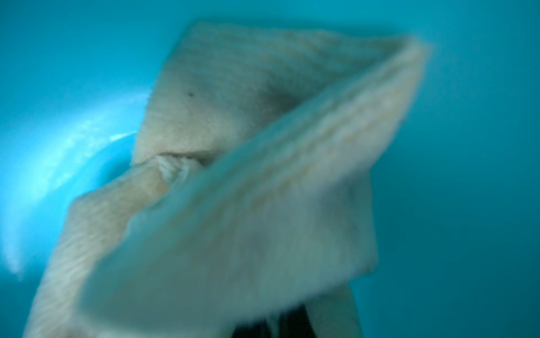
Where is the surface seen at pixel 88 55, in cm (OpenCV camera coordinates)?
(-7.1, -4.0, 7.3)

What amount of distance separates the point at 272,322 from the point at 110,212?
8.4 centimetres

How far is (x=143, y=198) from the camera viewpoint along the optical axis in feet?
0.288

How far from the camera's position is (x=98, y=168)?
93mm

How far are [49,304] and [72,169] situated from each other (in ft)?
0.180

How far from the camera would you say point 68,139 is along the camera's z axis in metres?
0.086

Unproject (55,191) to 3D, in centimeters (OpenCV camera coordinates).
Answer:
(-10.4, 1.1, 9.0)

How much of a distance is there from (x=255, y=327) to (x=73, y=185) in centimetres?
10.4

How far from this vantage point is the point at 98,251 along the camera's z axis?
0.085 m

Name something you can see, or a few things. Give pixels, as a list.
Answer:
- cloth (233,204)

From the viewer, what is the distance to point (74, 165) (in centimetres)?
9.0

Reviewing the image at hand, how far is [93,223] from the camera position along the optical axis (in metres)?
0.085

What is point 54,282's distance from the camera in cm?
8.3

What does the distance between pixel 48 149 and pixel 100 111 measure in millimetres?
27

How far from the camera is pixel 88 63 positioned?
74 mm
